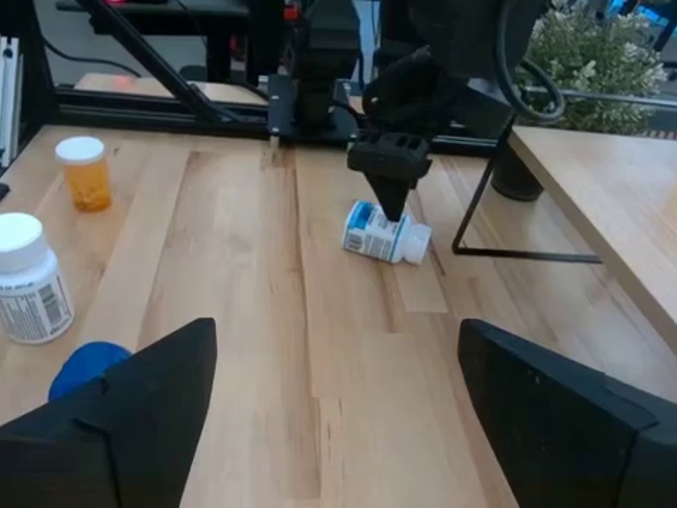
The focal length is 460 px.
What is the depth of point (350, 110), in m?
0.66
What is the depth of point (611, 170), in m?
0.36
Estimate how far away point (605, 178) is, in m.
0.35
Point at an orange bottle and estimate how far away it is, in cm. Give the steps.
Position in the image: (79, 150)
Edge pixels: (78, 138), (90, 210)
Span in the image = sqrt((90 - 78)^2 + (210 - 138)^2) = 73 px
True span: about 7.2 cm
Distance from the camera = focal length * true span / span in the image = 460 * 7.2 / 73 = 45.4 cm
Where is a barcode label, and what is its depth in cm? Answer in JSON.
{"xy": [47, 295], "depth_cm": 32.8}
